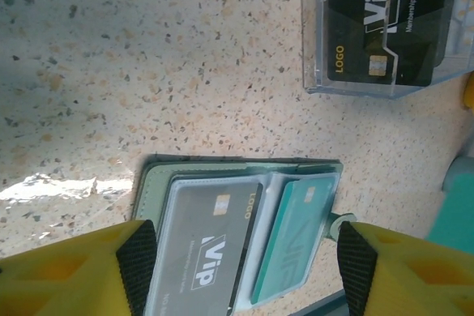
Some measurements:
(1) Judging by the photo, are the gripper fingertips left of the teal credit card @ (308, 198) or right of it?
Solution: Left.
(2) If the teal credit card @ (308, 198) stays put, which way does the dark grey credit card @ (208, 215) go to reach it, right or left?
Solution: Right.
